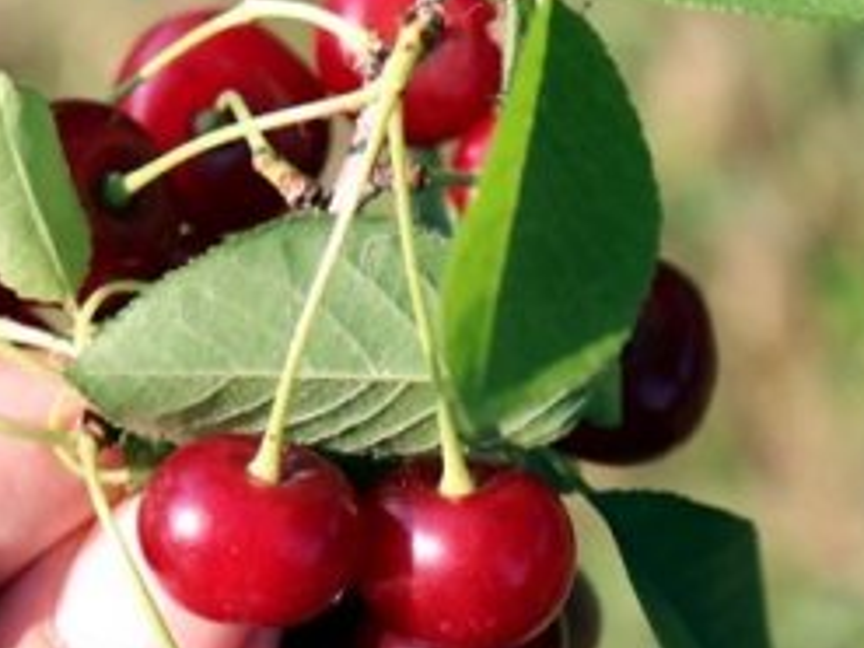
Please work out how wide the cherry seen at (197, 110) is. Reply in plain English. I'd say 2.0 cm.
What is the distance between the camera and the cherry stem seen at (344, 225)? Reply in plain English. I'd estimate 31.7 cm.
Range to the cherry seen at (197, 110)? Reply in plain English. The cherry seen at (197, 110) sits about 37.1 cm away.
